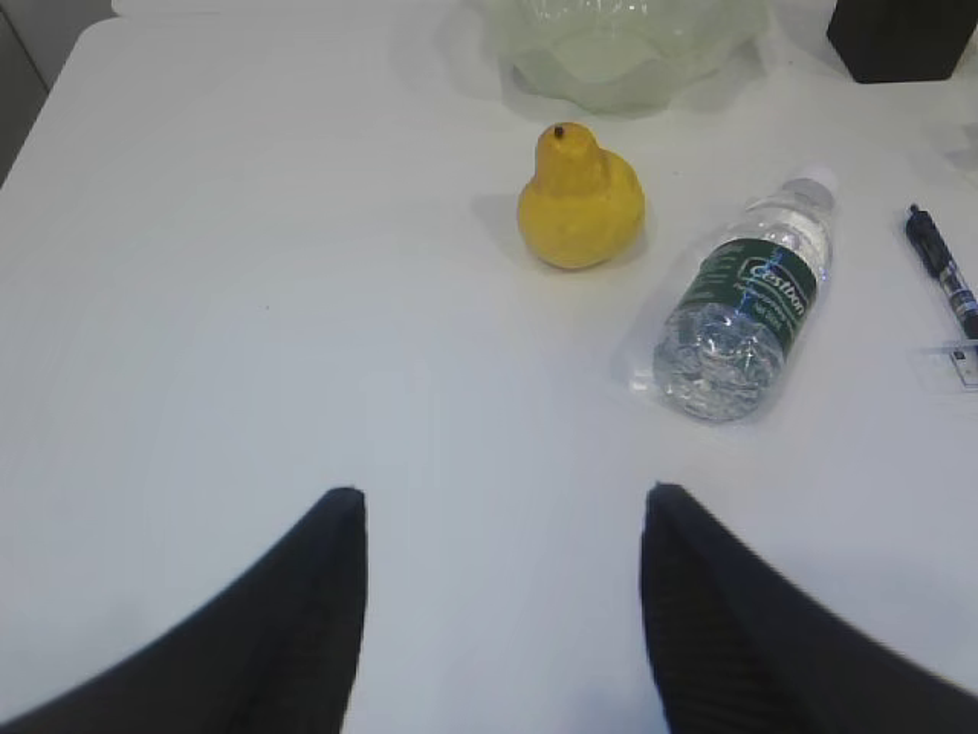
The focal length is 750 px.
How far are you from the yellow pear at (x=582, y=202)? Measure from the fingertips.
around 321 millimetres
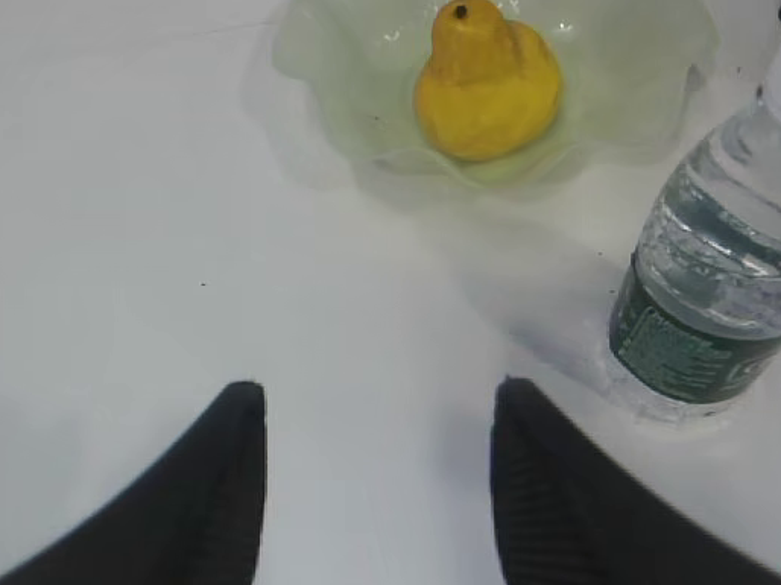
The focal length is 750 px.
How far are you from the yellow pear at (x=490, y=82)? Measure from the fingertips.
around 262 millimetres
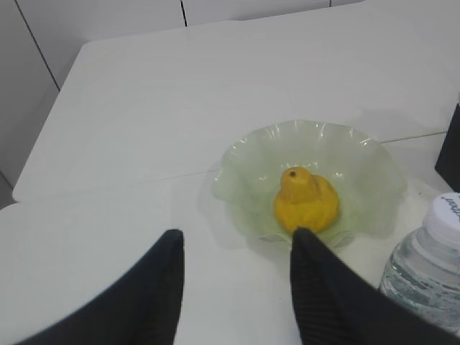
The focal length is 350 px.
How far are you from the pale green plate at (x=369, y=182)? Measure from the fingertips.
around 361 millimetres
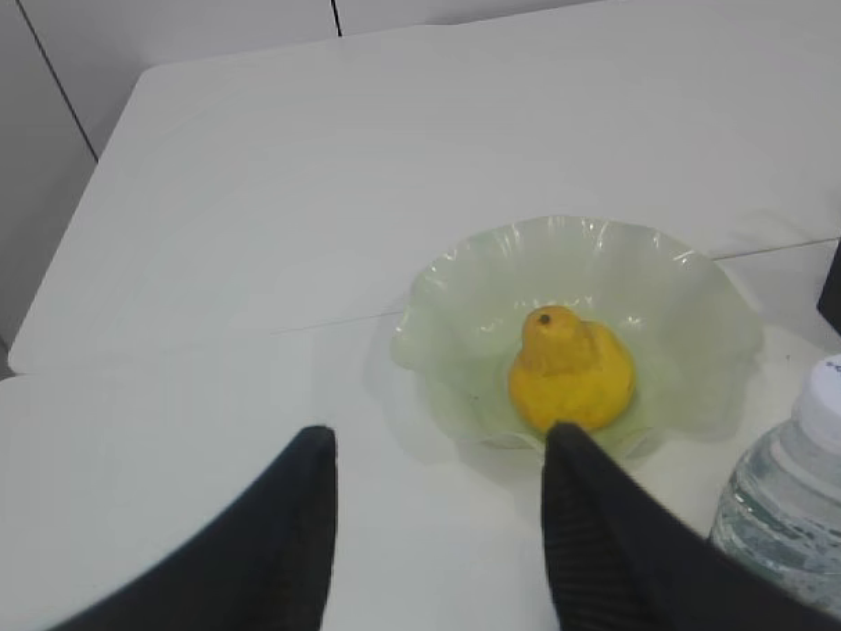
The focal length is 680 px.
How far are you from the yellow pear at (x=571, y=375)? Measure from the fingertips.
around 275 millimetres
